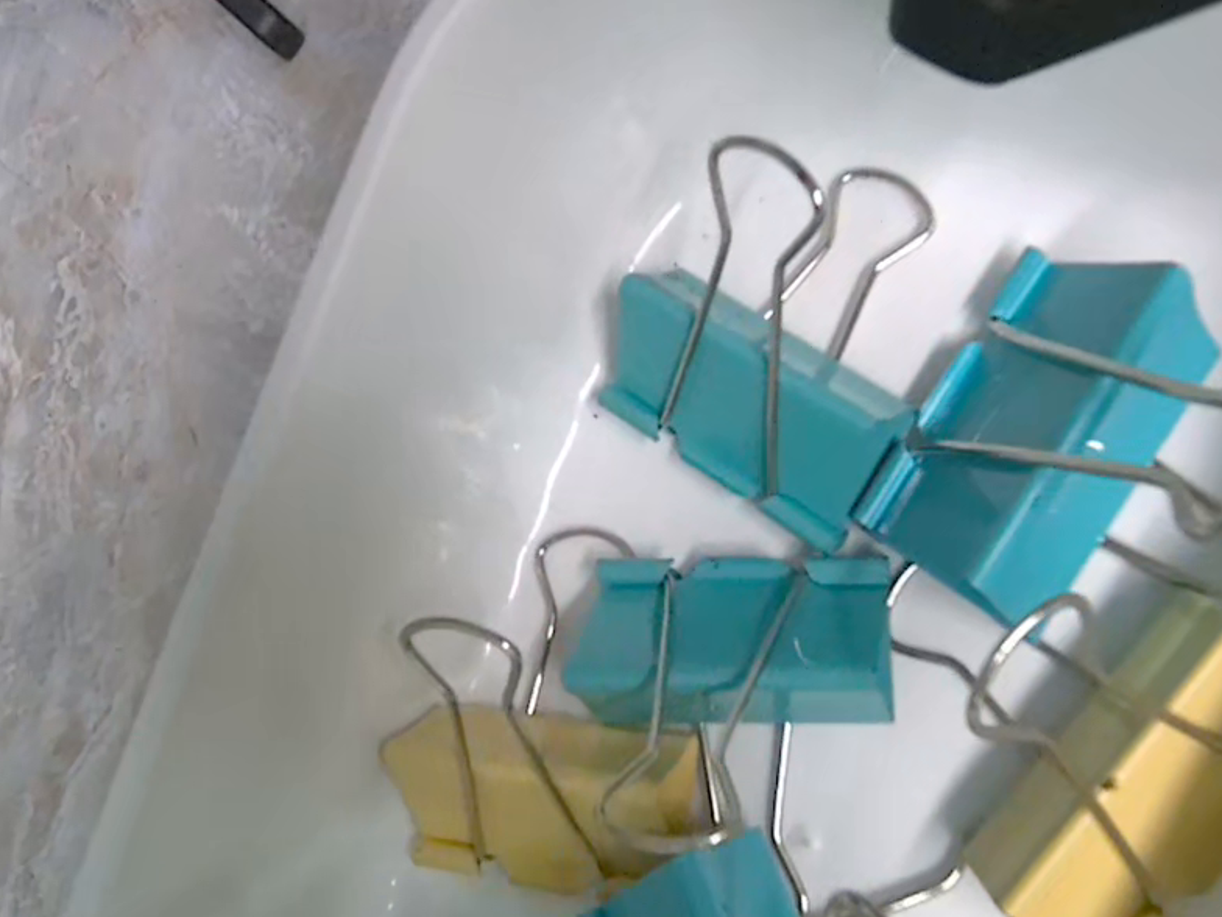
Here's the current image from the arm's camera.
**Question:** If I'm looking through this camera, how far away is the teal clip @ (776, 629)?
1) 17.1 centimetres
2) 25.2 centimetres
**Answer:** 1

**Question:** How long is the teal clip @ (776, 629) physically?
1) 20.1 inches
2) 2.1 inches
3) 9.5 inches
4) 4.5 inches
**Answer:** 2

